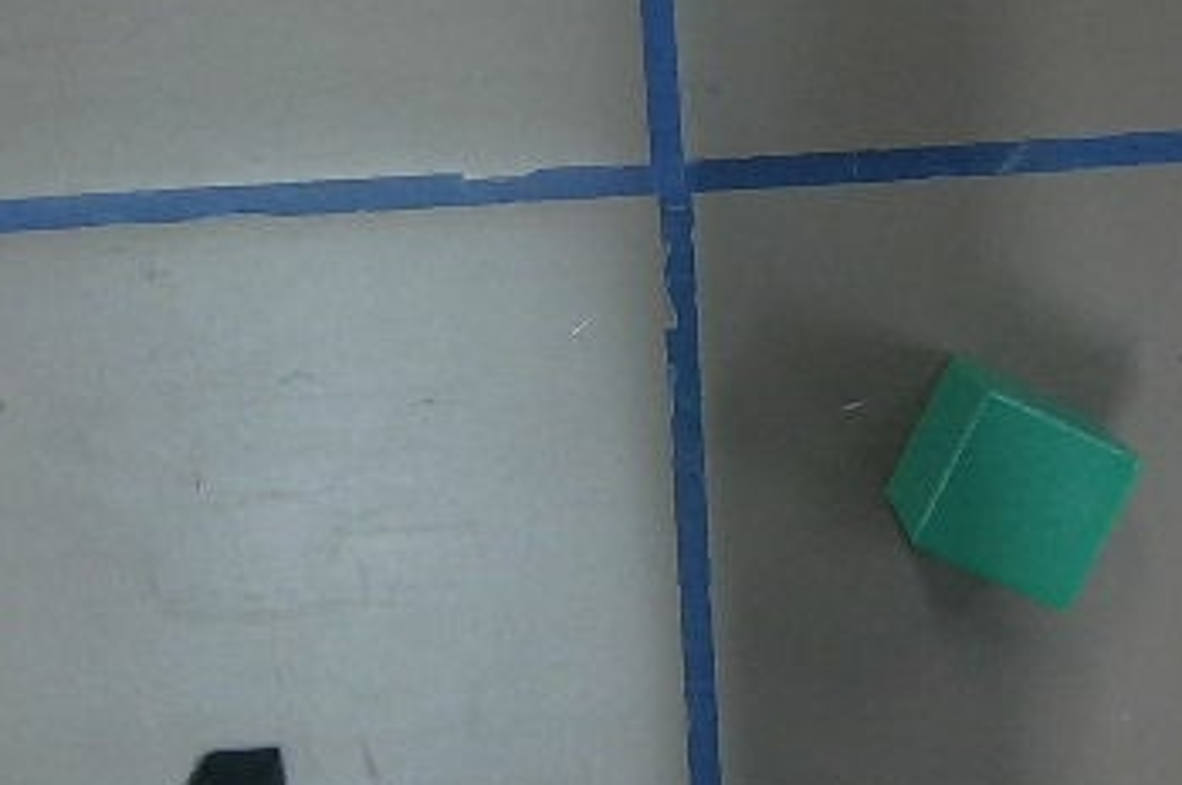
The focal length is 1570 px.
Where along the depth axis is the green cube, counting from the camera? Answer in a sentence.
The camera is separated from the green cube by 43.7 cm.
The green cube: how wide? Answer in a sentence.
To fit around the green cube, the fingers should spread 5.9 cm.
